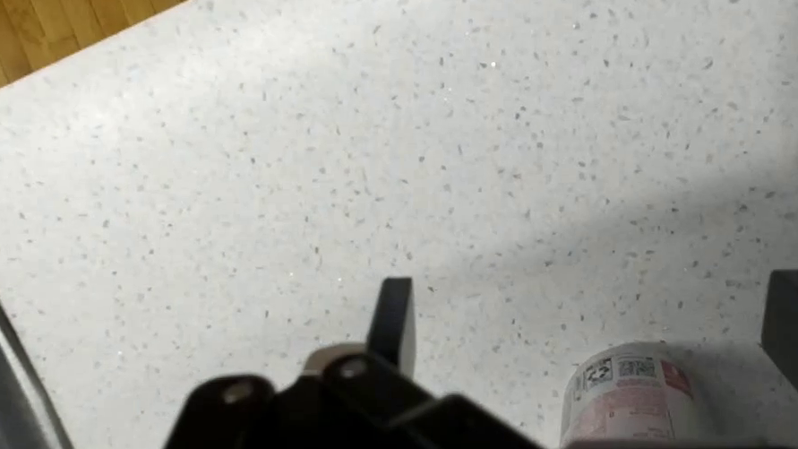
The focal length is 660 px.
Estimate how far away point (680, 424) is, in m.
0.20
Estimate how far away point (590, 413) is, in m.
0.21
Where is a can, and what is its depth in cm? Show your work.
Location: (630, 395)
Edge pixels: (564, 397), (693, 389)
Span in the image = √((693 − 564)² + (397 − 389)²) = 129 px
Actual span ≈ 4.5 cm
Depth = focal length × actual span ÷ span in the image = 660 × 4.5 ÷ 129 = 23.0 cm
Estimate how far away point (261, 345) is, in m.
0.29
